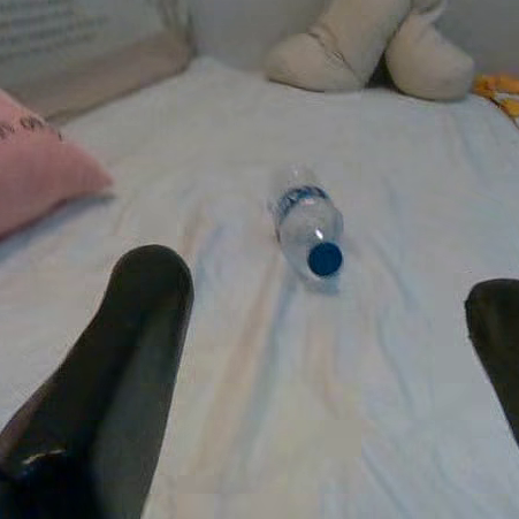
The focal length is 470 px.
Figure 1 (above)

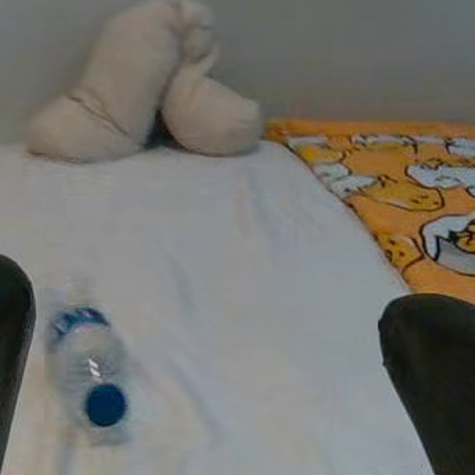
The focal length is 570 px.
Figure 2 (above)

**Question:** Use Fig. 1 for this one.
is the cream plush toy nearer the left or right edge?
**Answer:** right

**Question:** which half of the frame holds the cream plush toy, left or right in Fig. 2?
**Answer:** left

